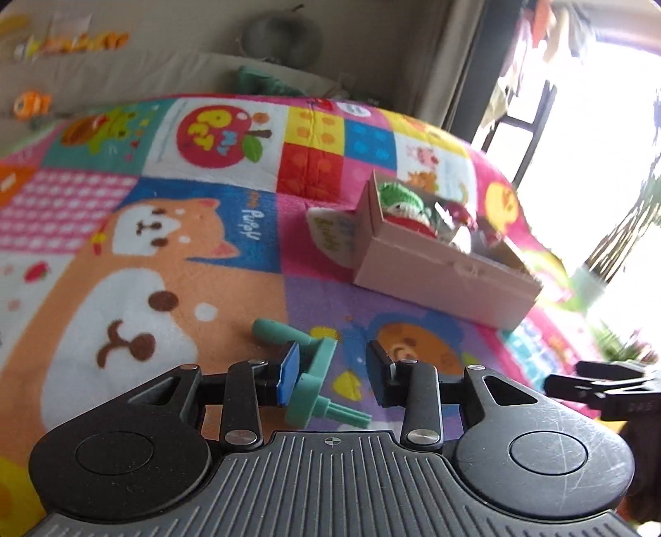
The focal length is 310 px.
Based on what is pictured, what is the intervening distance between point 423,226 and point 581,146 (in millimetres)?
2628

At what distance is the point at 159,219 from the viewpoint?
283mm

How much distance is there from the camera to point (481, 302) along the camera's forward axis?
0.949ft

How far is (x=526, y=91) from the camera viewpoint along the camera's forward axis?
196.8 cm

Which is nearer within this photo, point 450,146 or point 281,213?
point 281,213

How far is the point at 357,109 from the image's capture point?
0.554m

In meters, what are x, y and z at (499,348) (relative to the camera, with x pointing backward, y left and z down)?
(-0.278, -0.173, 0.077)

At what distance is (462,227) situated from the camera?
1.084 ft

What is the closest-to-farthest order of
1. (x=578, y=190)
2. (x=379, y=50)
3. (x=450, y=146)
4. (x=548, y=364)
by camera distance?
(x=548, y=364)
(x=450, y=146)
(x=379, y=50)
(x=578, y=190)

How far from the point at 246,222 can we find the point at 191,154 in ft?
0.564

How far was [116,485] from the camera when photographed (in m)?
0.037

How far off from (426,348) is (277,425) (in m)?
0.148

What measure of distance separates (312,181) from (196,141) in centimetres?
18.8

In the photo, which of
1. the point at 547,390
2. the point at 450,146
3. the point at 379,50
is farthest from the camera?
the point at 379,50

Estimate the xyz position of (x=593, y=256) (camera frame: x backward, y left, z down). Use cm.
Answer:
(-142.5, -165.4, -10.5)

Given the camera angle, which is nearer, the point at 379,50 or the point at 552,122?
the point at 379,50

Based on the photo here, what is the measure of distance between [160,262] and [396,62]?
49.60 inches

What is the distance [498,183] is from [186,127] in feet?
2.103

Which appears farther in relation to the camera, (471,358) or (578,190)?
(578,190)

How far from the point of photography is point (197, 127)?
1.315 feet

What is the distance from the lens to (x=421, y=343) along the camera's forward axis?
0.250m

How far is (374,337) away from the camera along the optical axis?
0.783 feet

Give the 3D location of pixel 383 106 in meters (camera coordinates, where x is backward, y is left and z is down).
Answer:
(-1.059, -0.203, -0.641)
